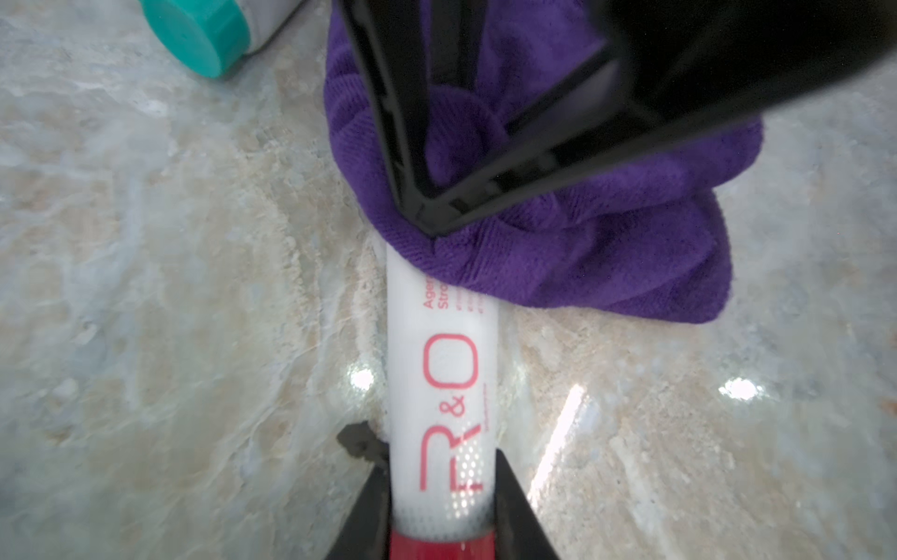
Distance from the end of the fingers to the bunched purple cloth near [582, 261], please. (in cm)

roughly 7.3cm

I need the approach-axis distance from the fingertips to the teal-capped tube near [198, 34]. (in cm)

7.4cm more.

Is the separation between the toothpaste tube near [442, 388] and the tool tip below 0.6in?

no

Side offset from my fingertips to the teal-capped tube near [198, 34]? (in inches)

From here, 3.4in to the left.

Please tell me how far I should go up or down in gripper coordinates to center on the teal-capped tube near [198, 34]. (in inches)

Shift 4.4in up.

